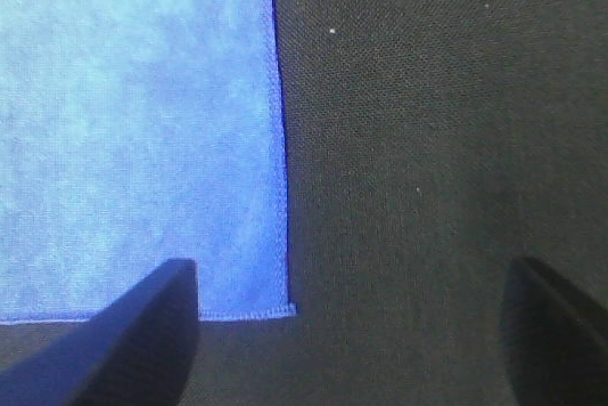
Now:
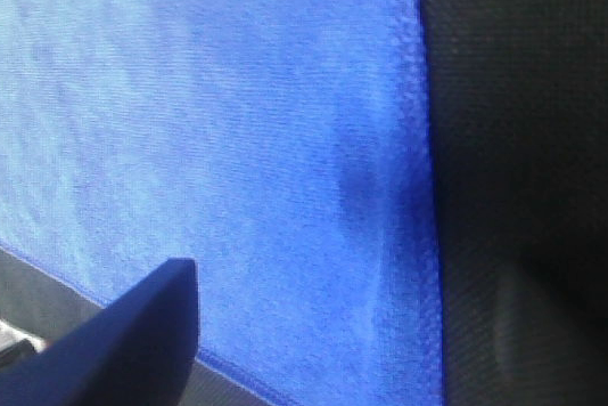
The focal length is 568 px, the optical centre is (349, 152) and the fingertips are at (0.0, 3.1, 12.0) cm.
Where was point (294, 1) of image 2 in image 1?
[216, 69]
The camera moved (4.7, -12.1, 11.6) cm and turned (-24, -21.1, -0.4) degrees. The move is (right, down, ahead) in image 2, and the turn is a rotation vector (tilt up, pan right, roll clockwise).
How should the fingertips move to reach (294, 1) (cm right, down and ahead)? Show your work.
In image 1: (216, 69)
Lens distortion: small
Corrected for the turn = (216, 69) rotated by (24, 21.1, 0.4) degrees = (429, -206)
Parallax in y = -206 − 1 = -207 px
Pixels from centre = -206 − 152 = -358 px
Depth = (focal length × move down − pixels from centre × move ahead) ÷ parallax = (568 × (-12.1) − (-358) × 11.6) ÷ (-207) = (-6872.8 − (-4152.8)) ÷ (-207) = -2720 ÷ (-207) = 13.1 cm
Right of the camera = (x − centre x) × depth ÷ focal length = (294 − 349) × 13.1 ÷ 568 = -1.3 cm
Down from the camera = (y − centre y) × depth ÷ focal length = (1 − 152) × 13.1 ÷ 568 = -3.5 cm
Offset = (right, down, depth) − fingertips = (-1.3, -3.5, 13.1) − (0.0, 3.1, 12.0) = (-1.3, -6.6, 1.1) cm
If I closed now, would that point be between the fingertips? no
